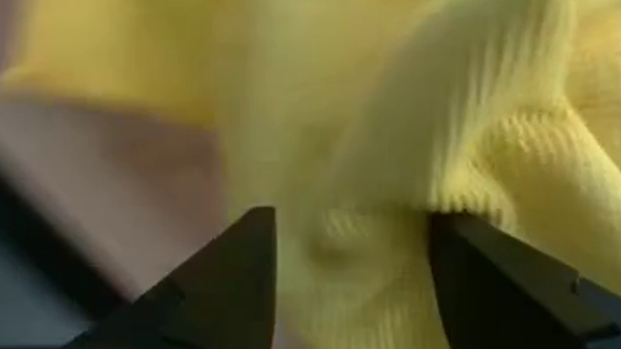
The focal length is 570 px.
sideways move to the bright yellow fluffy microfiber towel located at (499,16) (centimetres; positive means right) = 2.1
